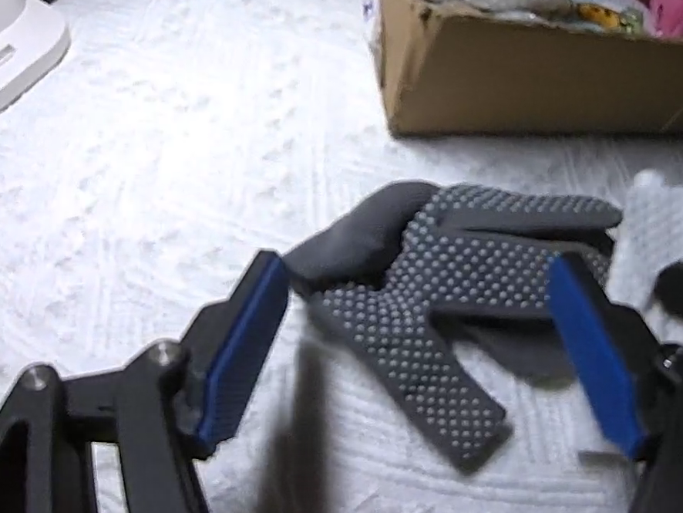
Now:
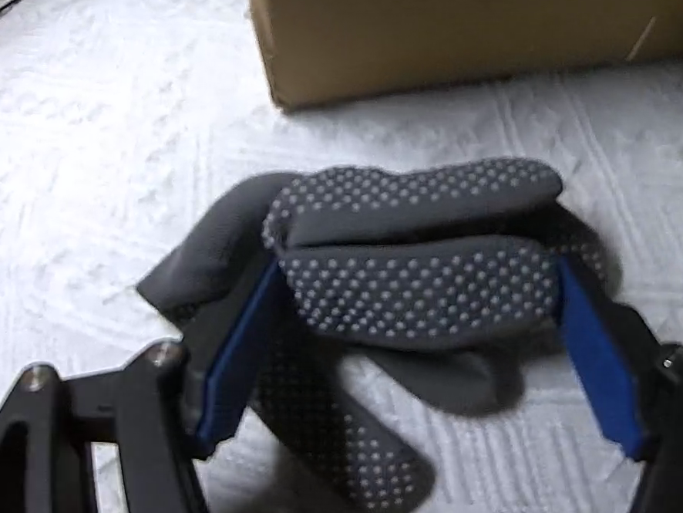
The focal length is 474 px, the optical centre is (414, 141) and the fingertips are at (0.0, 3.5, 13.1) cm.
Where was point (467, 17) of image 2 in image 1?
[564, 84]
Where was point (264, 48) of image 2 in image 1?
[404, 79]
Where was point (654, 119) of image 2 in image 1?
[677, 184]
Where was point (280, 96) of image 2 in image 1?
[397, 122]
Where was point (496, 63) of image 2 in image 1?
[567, 122]
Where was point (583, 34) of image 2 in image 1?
[635, 109]
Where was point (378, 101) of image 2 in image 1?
[469, 139]
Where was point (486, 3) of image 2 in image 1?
[580, 76]
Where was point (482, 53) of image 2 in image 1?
[561, 113]
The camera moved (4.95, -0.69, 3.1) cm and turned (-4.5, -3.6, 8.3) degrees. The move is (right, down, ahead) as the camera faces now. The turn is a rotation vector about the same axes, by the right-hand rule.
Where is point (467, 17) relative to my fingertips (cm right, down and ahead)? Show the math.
Match in image 1: (564, 84)
Lens distortion: small
Without the rotation = (564, 84) rotated by (4.5, 3.6, -8.3) degrees = (587, 20)
Disparity in x = 587 - 467 = 120 px
Pixels from centre = 587 - 414 = 173 px
Depth = (focal length · move right - pixels from centre · move ahead) / disparity = (474 · 4.95 - 173 · 3.1) / 120 = (2346.3 - 536.3) / 120 = 1810 / 120 = 15.1 cm
Right of the camera ≈ 1.7 cm
Down from the camera ≈ -4.1 cm
Offset = (right, down, depth) - fingertips = (1.7, -4.1, 15.1) - (0.0, 3.5, 13.1) = (1.7, -7.6, 2.0) cm
Is that point where the fingertips would close? no
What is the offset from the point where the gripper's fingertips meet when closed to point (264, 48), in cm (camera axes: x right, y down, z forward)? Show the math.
Match in image 1: (404, 79)
Lens distortion: small
Without the rotation = (404, 79) rotated by (4.5, 3.6, -8.3) degrees = (422, 41)
Disparity in x = 422 - 264 = 158 px
Pixels from centre = 422 - 414 = 8 px
Depth = (focal length · move right - pixels from centre · move ahead) / disparity = (474 · 4.95 - 8 · 3.1) / 158 = (2346.3 - 24.8) / 158 = 2321.5 / 158 = 14.7 cm
Right of the camera ≈ -4.9 cm
Down from the camera ≈ -3.0 cm
Offset = (right, down, depth) - fingertips = (-4.9, -3.0, 14.7) - (0.0, 3.5, 13.1) = (-4.9, -6.5, 1.6) cm
Is that point where the fingertips would close? no
